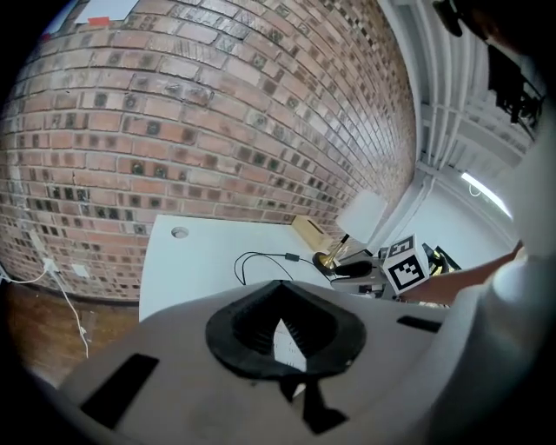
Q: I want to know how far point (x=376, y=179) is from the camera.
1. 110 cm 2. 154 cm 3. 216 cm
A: 1.
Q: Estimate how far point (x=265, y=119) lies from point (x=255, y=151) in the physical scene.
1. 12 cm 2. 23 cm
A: 1.
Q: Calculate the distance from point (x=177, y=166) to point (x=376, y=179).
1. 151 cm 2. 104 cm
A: 1.
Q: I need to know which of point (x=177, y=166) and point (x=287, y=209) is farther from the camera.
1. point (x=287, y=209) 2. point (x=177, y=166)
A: 1.
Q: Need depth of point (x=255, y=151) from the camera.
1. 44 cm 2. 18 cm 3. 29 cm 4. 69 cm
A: 1.
